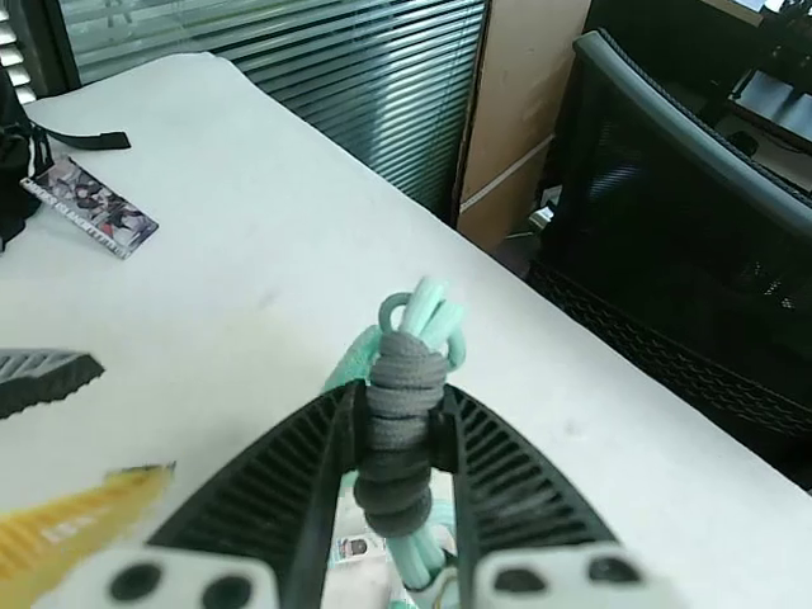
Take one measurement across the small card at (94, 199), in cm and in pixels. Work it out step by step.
Actual span ≈ 4.4 cm
Endpoints: (76, 224), (105, 185)
Span in pixels = sqrt((105 - 76)^2 + (224 - 185)^2) = 49 px
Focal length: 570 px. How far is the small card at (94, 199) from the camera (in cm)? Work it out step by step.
Distance = focal length * actual span / span in pixels = 570 * 4.4 / 49 = 51.2 cm
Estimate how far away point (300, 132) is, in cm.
63.7
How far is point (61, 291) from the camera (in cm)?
46.4
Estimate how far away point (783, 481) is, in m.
0.478
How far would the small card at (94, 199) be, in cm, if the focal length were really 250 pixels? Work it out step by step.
Distance = focal length * actual span / span in pixels = 250 * 4.4 / 49 = 22.4 cm
